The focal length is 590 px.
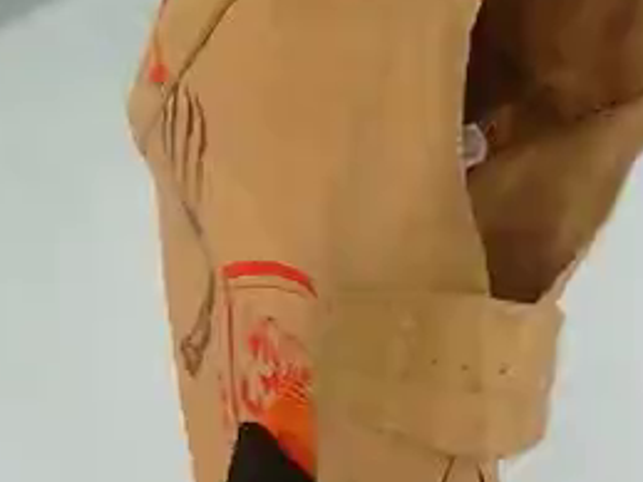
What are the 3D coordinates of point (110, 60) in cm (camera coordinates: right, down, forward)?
(-40.8, -33.9, 118.0)

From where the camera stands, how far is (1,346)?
115.4 cm

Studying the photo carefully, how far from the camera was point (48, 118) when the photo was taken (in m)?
1.175

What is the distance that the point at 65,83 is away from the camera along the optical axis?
3.865 ft

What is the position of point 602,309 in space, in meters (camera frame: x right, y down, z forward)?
(0.544, 0.137, 1.148)

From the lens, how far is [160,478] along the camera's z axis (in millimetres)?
1136

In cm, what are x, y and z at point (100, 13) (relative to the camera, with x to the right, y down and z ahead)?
(-42.5, -42.8, 118.4)

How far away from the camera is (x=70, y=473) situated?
1.138m

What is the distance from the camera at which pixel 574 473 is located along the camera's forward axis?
1.123m

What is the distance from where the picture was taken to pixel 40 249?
1163 mm

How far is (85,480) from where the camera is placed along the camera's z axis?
113.6cm

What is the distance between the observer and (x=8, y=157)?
1172 mm
